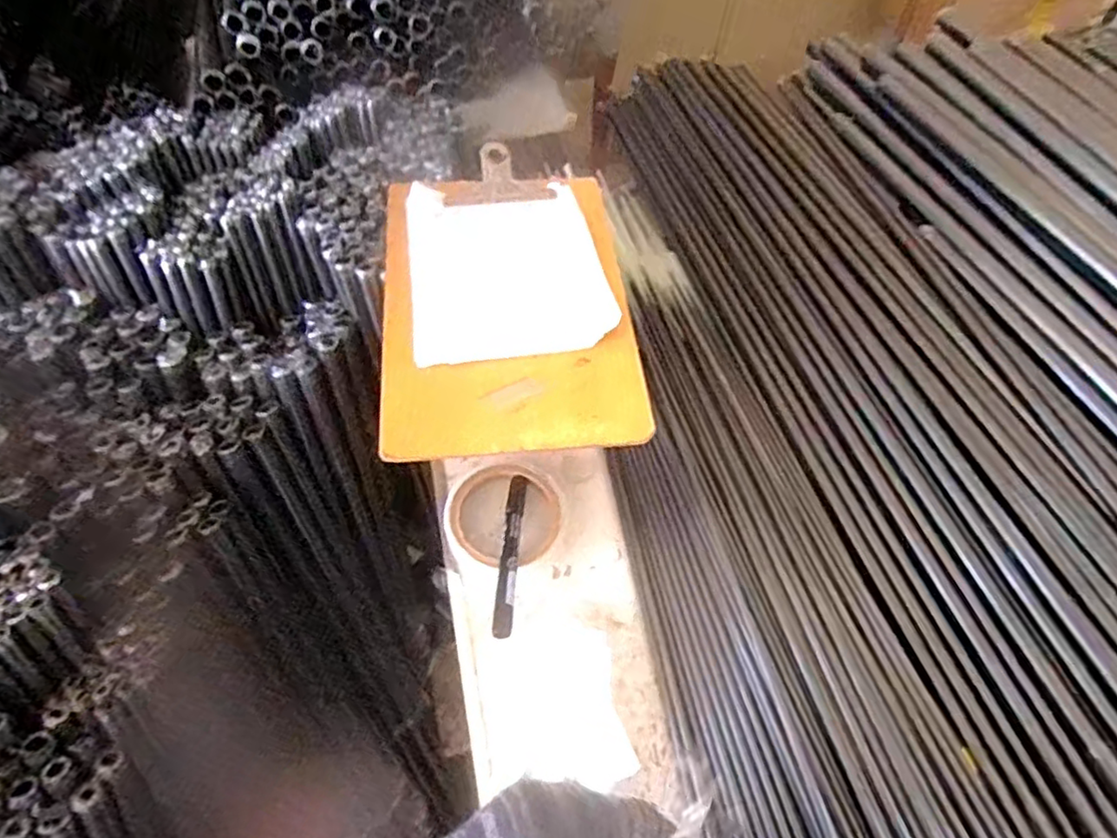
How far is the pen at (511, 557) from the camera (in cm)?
50.7
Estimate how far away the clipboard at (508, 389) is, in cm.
52.2
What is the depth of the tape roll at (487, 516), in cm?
53.2
